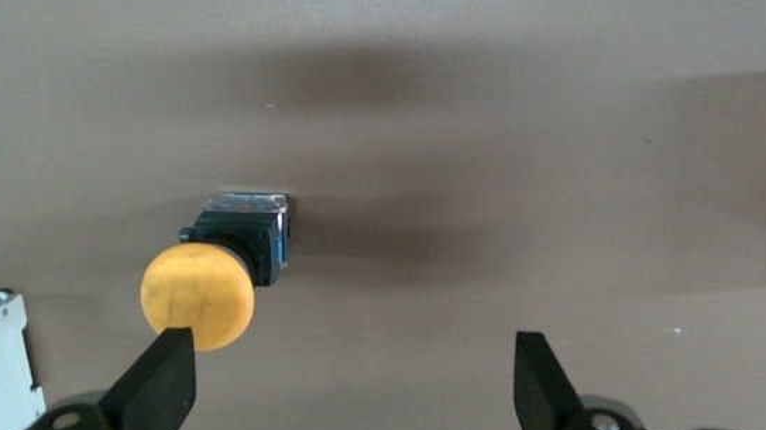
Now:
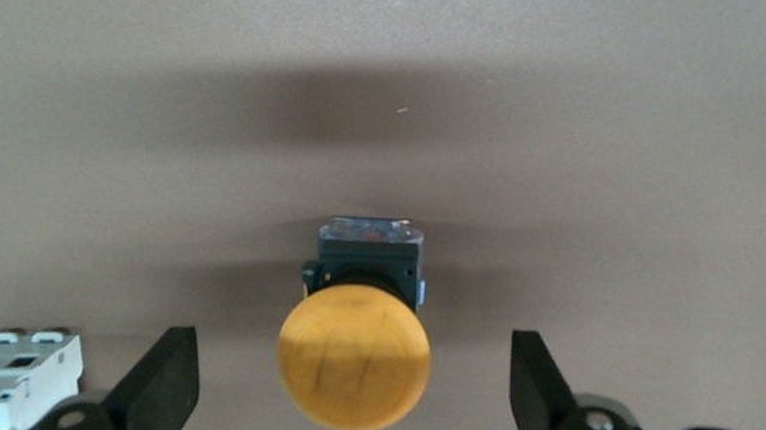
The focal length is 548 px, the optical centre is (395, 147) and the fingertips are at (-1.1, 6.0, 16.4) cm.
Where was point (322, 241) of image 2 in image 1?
[201, 212]
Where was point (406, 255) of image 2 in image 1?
[265, 222]
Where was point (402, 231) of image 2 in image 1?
[272, 203]
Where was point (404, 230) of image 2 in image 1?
[274, 202]
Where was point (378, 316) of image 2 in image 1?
[208, 265]
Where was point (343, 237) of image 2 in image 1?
[221, 209]
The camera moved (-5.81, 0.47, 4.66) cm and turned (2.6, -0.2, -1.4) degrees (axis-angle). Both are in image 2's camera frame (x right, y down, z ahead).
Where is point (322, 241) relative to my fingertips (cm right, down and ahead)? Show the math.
In image 1: (201, 212)
Lens distortion: small
With the camera's turn undone = (201, 212) rotated by (-2.6, 0.2, 1.4) degrees = (200, 232)
Shift in x = 200 − 322 = -122 px
Pixels from centre = 200 − 395 = -195 px
Depth = (focal length × move right − pixels from centre × move ahead) / shift = (548 × (-5.81) − (-195) × 4.66) / (-122) = (-3183.88 − (-908.7)) / (-122) = -2275.18 / (-122) = 18.6 cm
Right of the camera = (x − centre x) × depth / focal length = (322 − 395) × 18.6 / 548 = -2.5 cm
Down from the camera = (y − centre y) × depth / focal length = (241 − 147) × 18.6 / 548 = 3.2 cm
Offset = (right, down, depth) − fingertips = (-2.5, 3.2, 18.6) − (-1.1, 6.0, 16.4) = (-1.4, -2.8, 2.2) cm
Between the fingers? no
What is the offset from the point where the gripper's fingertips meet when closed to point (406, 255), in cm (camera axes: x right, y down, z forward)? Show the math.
In image 1: (265, 222)
Lens distortion: small
With the camera's turn undone = (265, 222) rotated by (-2.6, 0.2, 1.4) degrees = (264, 244)
Shift in x = 264 − 406 = -142 px
Pixels from centre = 264 − 395 = -131 px
Depth = (focal length × move right − pixels from centre × move ahead) / shift = (548 × (-5.81) − (-131) × 4.66) / (-142) = (-3183.88 − (-610.46)) / (-142) = -2573.42 / (-142) = 18.1 cm
Right of the camera = (x − centre x) × depth / focal length = (406 − 395) × 18.1 / 548 = 0.4 cm
Down from the camera = (y − centre y) × depth / focal length = (255 − 147) × 18.1 / 548 = 3.6 cm
Offset = (right, down, depth) − fingertips = (0.4, 3.6, 18.1) − (-1.1, 6.0, 16.4) = (1.5, -2.4, 1.7) cm
Between the fingers? no
